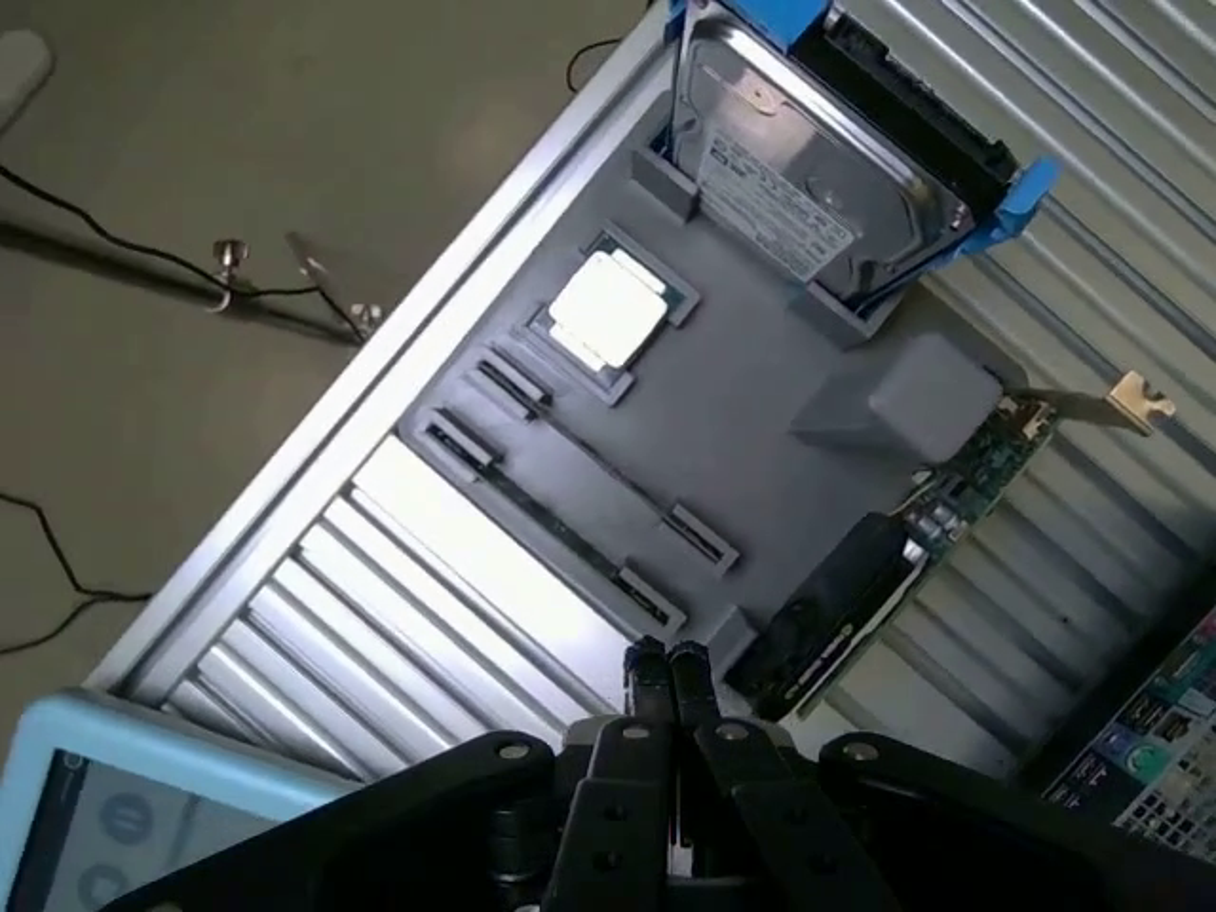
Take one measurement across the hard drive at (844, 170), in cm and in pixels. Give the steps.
Actual size ≈ 9.8 cm
Endpoints: (684, 36), (941, 252)
Apparent size = sqrt((941 - 684)^2 + (252 - 36)^2) = 336 px
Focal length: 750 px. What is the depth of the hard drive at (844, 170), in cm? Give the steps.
Distance from the camera = focal length * actual size / apparent size = 750 * 9.8 / 336 = 21.9 cm
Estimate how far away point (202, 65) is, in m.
1.23
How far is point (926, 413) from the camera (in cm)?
20.6
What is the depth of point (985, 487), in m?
0.27
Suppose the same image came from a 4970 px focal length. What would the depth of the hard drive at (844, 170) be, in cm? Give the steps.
Distance from the camera = focal length * actual size / apparent size = 4970 * 9.8 / 336 = 145.0 cm
